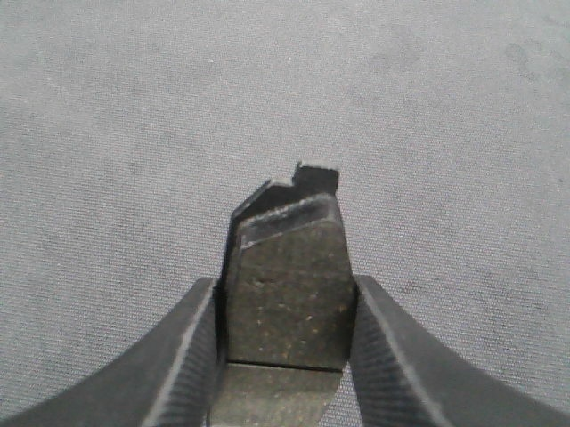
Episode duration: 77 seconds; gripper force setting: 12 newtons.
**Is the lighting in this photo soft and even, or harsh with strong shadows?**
The lighting is soft and fairly even, without strong shadows.

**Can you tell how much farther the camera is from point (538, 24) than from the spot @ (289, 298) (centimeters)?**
30.3

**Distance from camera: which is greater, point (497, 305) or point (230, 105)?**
point (230, 105)

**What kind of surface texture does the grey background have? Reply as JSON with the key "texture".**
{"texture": "fine woven fabric"}

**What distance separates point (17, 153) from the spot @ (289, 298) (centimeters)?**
32.6

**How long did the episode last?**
The episode lasted 77 seconds.

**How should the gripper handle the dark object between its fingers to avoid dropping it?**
Keep a steady, even squeeze on both sides and move it slowly.

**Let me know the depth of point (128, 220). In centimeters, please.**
32.2

